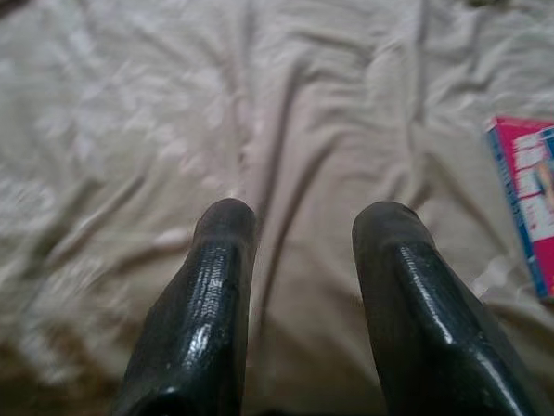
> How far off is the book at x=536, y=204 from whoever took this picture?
Roughly 0.344 meters.
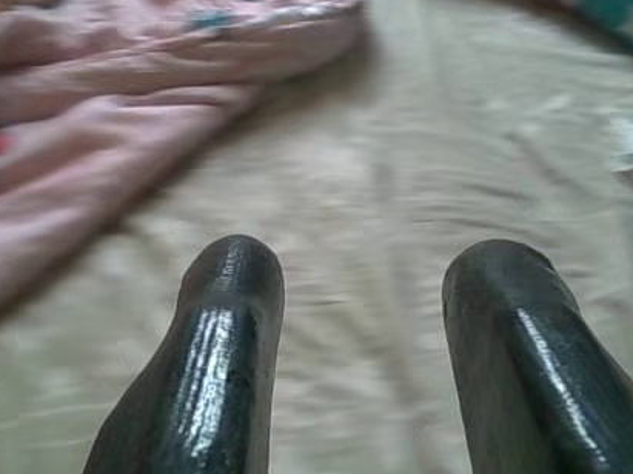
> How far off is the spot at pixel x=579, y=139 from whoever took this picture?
Roughly 0.673 meters.
